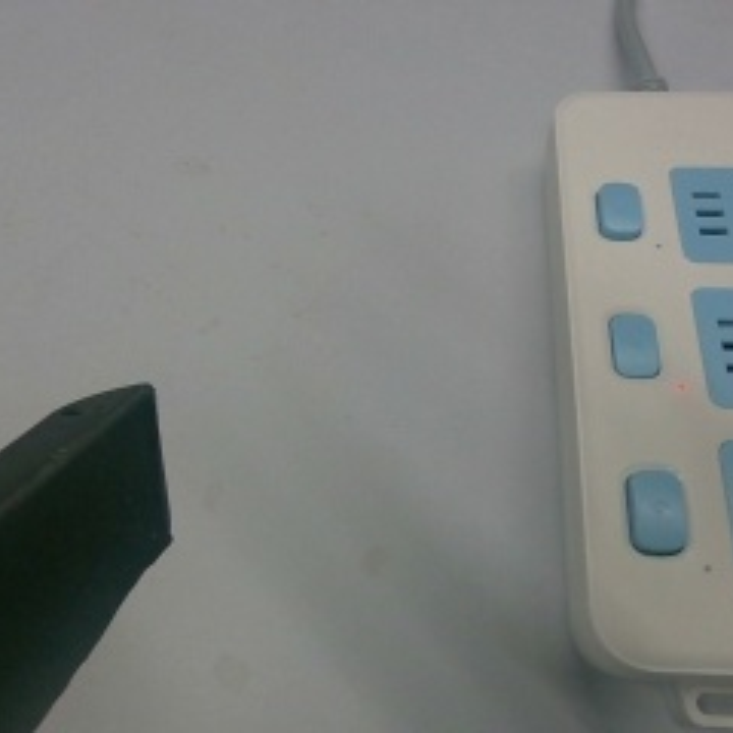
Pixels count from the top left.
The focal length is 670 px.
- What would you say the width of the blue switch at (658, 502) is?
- Just about 1.2cm.
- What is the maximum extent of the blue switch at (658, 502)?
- Roughly 1.8cm.
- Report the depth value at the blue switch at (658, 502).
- Maybe 14.4cm.
